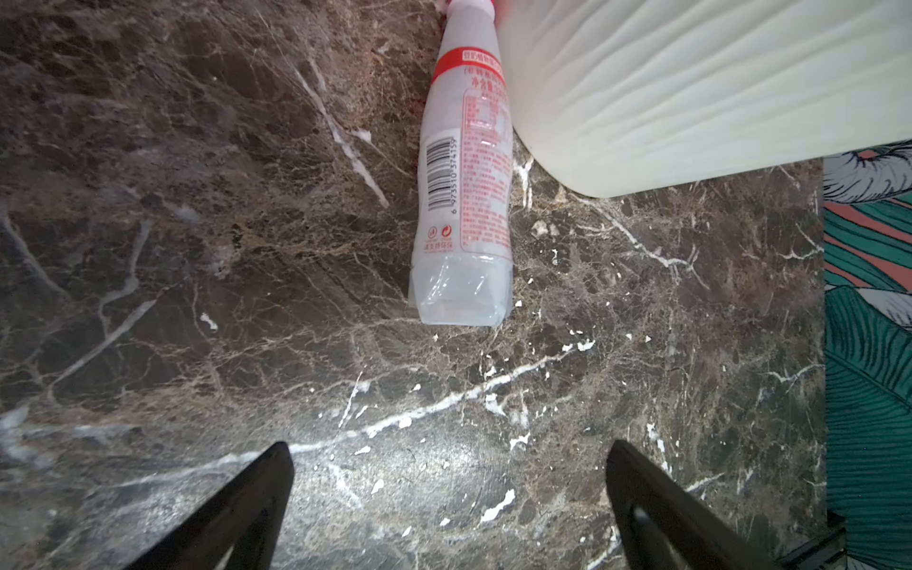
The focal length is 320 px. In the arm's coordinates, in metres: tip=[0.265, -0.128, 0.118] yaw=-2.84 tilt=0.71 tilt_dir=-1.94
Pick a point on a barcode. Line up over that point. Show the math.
Barcode: at (441, 149)
Going straight down, the gripper lands at: (362, 380)
Error right in the picture: about 0.027 m
Error up in the picture: about 0.117 m
Picture right, in the arm's axes = (cos(yaw), sin(yaw)) = (cos(-2.84), sin(-2.84)) = (-0.955, -0.297)
Picture up, in the arm's axes = (-sin(yaw), cos(yaw)) = (0.297, -0.955)
Move = error right * picture right + error up * picture up = 0.027 * (-0.955, -0.297) + 0.117 * (0.297, -0.955) = (0.009, -0.120) m
New position = tip + move = (0.265, -0.128) + (0.009, -0.120) = (0.274, -0.248) m
Length of the move = sqrt(0.009^2 + (-0.120)^2) = 0.120 m
Lined up before the move (within 0.02 m)? 0.120 >= 0.02, so no
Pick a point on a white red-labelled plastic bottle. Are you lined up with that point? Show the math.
White red-labelled plastic bottle: at (460, 286)
Going straight down, the gripper lands at: (362, 380)
Error right in the picture: about 0.031 m
Error up in the picture: about 0.050 m
Picture right, in the arm's axes = (cos(yaw), sin(yaw)) = (cos(-2.84), sin(-2.84)) = (-0.955, -0.297)
Picture up, in the arm's axes = (-sin(yaw), cos(yaw)) = (0.297, -0.955)
Move = error right * picture right + error up * picture up = 0.031 * (-0.955, -0.297) + 0.050 * (0.297, -0.955) = (-0.015, -0.057) m
New position = tip + move = (0.265, -0.128) + (-0.015, -0.057) = (0.250, -0.185) m
Length of the move = sqrt((-0.015)^2 + (-0.057)^2) = 0.059 m
Lined up (within 0.02 m)? 0.059 >= 0.02, so no
